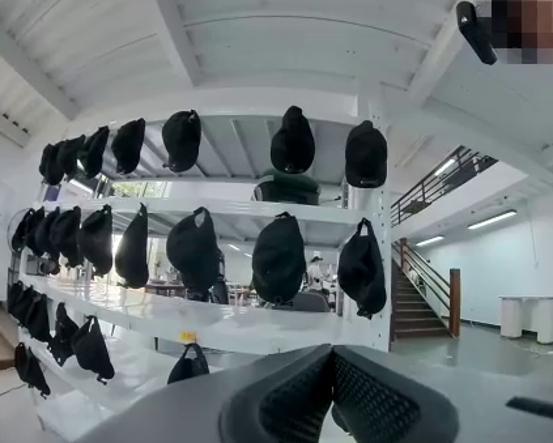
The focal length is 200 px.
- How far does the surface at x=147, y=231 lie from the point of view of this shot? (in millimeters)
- 649 millimeters.
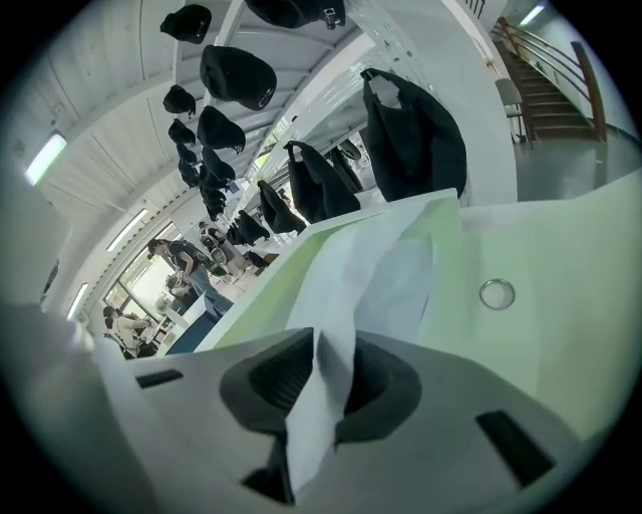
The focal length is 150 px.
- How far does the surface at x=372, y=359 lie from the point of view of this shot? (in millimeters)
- 63 millimeters.
